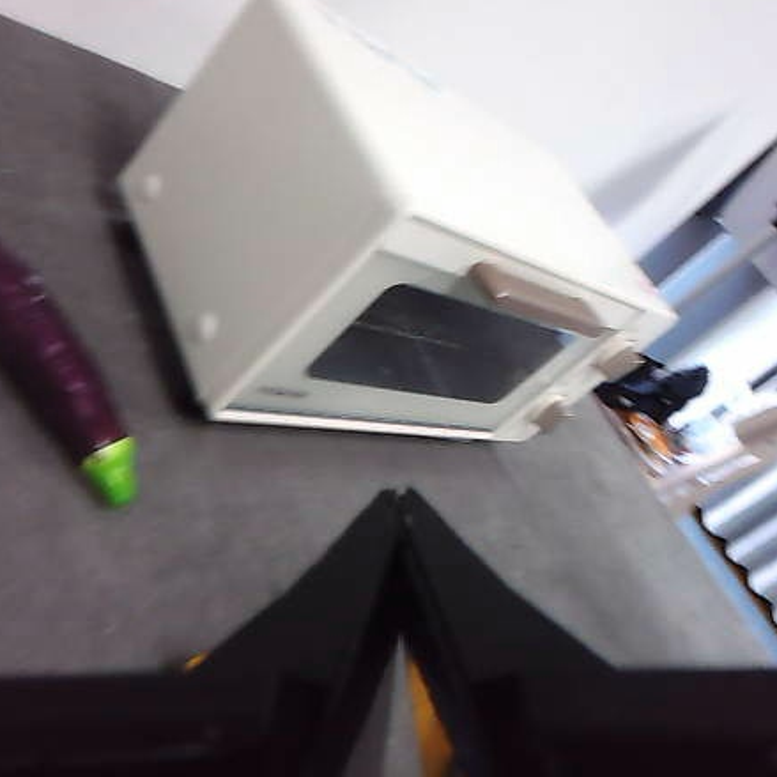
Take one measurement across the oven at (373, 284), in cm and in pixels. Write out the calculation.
Physical span ≈ 37.7 cm
Opposite edges: (150, 135), (554, 406)
Span in the image = √((554 - 150)² + (406 - 135)²) = 486 px
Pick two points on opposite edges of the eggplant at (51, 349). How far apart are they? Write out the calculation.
Physical span ≈ 4.0 cm
Opposite edges: (11, 383), (74, 331)
Span in the image = √((74 - 11)² + (383 - 331)²) = 82 px
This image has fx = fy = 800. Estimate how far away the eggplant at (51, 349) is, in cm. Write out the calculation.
Distance = focal length · physical span / span in the image = 800 · 4.0 / 82 = 39.0 cm
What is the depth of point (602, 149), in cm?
122.9
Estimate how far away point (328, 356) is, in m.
0.465
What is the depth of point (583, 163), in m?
1.238
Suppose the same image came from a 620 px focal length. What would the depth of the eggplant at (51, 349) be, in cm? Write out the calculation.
Distance = focal length · physical span / span in the image = 620 · 4.0 / 82 = 30.2 cm
